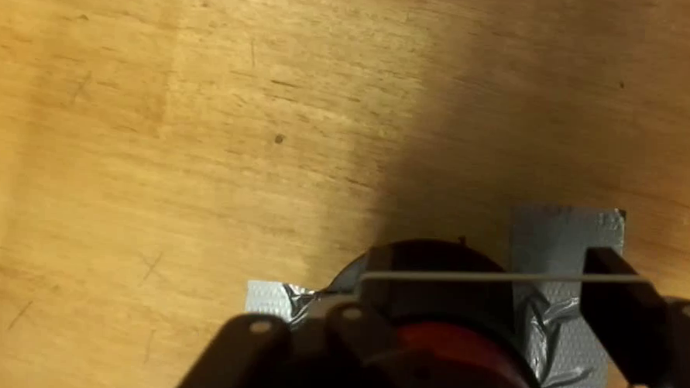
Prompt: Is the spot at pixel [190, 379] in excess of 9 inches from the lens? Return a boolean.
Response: false

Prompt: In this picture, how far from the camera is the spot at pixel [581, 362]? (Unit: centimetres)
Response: 24.7

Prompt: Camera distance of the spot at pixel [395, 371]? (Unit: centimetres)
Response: 9.4

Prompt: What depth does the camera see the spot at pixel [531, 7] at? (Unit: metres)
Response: 0.235

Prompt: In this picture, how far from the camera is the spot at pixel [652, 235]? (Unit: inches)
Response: 9.4

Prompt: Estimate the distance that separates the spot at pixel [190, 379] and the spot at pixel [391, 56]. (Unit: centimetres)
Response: 17.6

